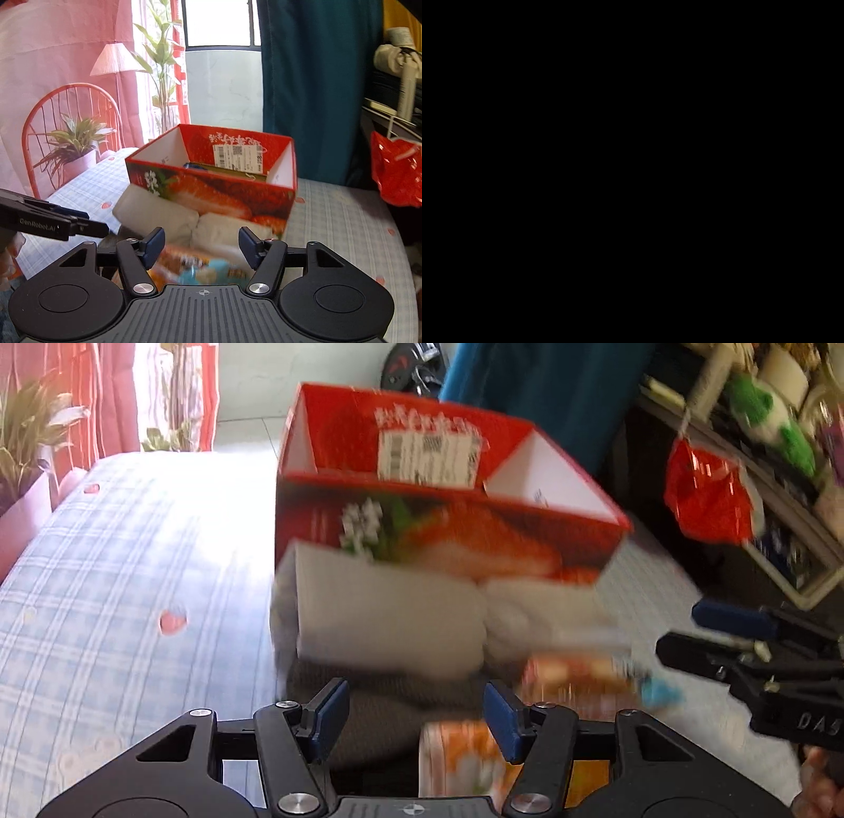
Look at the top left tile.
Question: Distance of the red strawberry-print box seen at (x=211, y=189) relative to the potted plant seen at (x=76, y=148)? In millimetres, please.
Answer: Just about 518 mm.

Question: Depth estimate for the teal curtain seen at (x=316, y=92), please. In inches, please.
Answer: Somewhere near 15.4 in.

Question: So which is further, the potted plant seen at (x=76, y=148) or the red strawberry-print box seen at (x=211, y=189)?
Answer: The potted plant, I'd say.

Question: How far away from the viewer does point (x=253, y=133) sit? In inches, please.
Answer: 17.9 in, roughly.

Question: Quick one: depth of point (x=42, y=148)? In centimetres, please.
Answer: 44.0 cm, roughly.

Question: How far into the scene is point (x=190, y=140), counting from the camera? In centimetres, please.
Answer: Looks like 53.2 cm.

